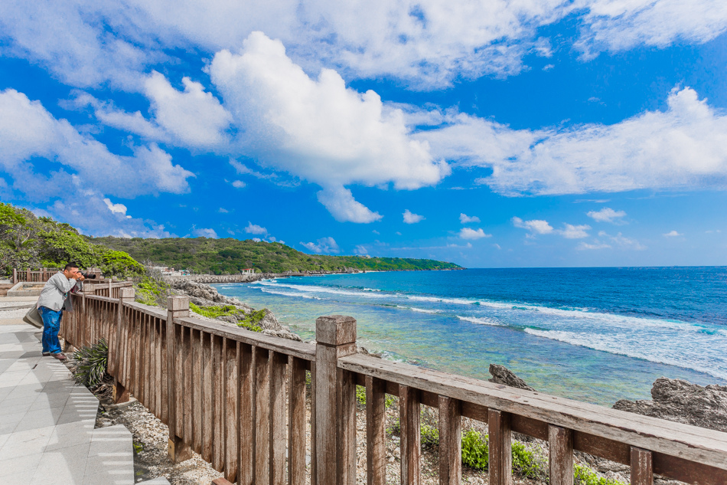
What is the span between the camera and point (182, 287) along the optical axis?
30672 millimetres

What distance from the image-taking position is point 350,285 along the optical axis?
244 feet

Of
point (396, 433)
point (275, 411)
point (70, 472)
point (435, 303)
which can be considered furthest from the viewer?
point (435, 303)

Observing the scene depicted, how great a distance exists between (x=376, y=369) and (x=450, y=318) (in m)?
25.7

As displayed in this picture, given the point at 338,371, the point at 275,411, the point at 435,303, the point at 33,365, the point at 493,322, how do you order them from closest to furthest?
the point at 338,371 < the point at 275,411 < the point at 33,365 < the point at 493,322 < the point at 435,303

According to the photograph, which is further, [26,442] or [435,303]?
[435,303]

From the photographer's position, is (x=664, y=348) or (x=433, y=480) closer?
(x=433, y=480)

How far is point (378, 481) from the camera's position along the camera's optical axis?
169cm

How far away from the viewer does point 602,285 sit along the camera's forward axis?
2451 inches

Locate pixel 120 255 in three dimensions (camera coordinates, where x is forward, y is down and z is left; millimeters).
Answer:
(26438, 965, 18016)

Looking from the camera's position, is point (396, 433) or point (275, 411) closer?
point (275, 411)

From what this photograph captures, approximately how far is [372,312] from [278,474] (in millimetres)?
27650

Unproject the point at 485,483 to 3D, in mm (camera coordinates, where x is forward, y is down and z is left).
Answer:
(3658, 2473, -1252)

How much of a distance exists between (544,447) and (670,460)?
15.9 feet

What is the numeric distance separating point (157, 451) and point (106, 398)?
2010 mm

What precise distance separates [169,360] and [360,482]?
7.95 feet

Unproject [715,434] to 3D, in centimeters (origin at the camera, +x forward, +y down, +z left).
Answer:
(95, 51, -94)

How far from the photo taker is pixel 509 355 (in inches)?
615

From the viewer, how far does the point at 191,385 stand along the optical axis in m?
2.97

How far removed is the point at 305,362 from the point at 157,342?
7.65 feet

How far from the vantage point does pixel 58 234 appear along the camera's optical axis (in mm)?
29000

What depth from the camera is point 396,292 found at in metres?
55.6

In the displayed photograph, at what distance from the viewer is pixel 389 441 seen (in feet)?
14.5
